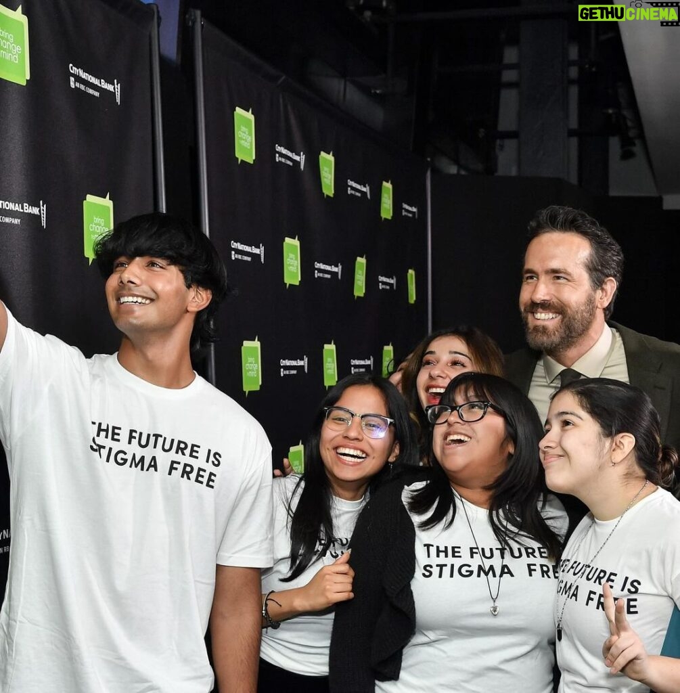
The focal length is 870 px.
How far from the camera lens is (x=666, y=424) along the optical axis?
263 cm

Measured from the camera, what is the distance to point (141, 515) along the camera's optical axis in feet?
6.15

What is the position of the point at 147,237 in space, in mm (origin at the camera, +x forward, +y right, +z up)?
(2016, -443, 250)

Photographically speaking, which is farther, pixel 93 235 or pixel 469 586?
pixel 93 235

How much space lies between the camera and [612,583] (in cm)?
191

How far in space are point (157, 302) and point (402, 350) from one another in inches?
124

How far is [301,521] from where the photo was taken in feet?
7.70

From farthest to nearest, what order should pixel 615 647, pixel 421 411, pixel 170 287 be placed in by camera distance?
1. pixel 421 411
2. pixel 170 287
3. pixel 615 647

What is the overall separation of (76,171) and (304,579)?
4.14 feet

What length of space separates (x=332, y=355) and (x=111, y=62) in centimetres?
190

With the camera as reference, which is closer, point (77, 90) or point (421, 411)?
point (77, 90)

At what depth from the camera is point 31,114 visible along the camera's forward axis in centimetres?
222

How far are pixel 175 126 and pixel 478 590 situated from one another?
2.10m

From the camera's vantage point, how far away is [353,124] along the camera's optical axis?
4430mm

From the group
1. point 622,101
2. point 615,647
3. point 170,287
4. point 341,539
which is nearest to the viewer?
point 615,647

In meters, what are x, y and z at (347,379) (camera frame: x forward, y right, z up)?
(2.54, 0.02, -0.10)

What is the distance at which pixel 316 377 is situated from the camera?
13.0ft

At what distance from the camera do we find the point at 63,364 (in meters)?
1.88

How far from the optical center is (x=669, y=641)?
184cm

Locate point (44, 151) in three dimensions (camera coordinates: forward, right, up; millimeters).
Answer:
(2270, -766, 507)

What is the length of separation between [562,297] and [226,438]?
1.29 meters

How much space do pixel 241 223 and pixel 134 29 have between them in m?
0.87
